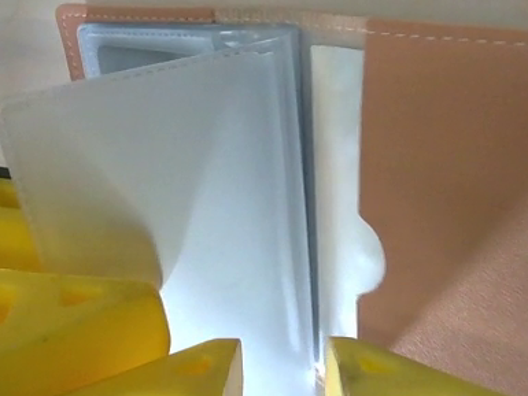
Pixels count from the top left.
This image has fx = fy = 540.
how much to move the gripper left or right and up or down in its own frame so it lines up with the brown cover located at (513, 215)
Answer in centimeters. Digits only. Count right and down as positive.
4.3, -2.0
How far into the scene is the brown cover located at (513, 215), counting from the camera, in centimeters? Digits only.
10.0
